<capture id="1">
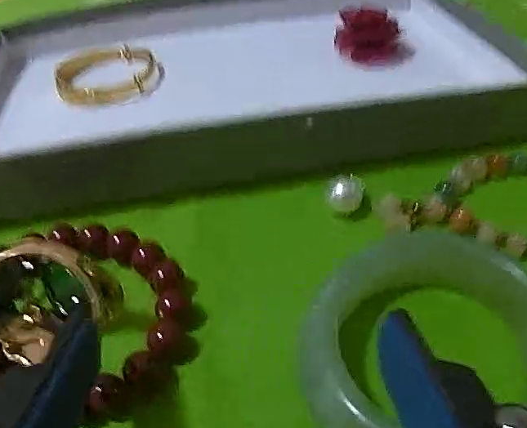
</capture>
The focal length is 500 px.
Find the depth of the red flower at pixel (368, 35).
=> about 0.267 metres
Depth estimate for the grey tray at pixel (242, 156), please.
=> about 0.189 metres
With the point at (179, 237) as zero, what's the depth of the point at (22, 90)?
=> about 0.093 metres
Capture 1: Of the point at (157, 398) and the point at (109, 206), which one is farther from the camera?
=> the point at (109, 206)
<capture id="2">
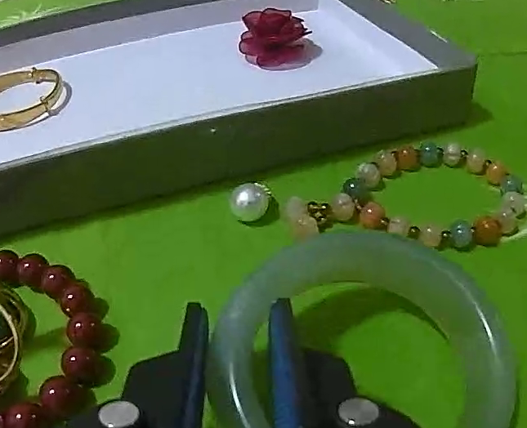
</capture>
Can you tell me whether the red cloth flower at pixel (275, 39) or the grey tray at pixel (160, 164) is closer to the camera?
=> the grey tray
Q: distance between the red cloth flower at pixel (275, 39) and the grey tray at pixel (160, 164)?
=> about 0.125 metres
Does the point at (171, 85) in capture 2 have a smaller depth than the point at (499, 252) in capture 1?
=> no
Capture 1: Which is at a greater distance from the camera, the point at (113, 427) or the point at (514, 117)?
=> the point at (514, 117)
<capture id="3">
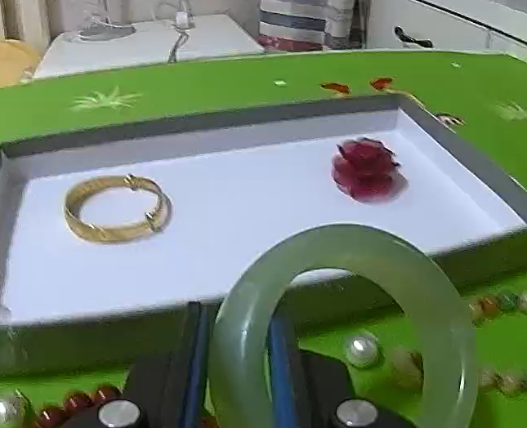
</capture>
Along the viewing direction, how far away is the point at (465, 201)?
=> about 0.300 metres
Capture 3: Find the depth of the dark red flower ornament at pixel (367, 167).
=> about 0.298 metres
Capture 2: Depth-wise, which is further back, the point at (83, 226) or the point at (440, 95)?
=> the point at (440, 95)
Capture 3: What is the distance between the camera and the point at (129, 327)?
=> about 0.186 metres
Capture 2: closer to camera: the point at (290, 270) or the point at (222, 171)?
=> the point at (290, 270)
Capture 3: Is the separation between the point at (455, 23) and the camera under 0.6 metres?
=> no
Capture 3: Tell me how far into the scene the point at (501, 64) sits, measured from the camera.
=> about 0.557 metres
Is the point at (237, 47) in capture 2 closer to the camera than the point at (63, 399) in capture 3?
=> no
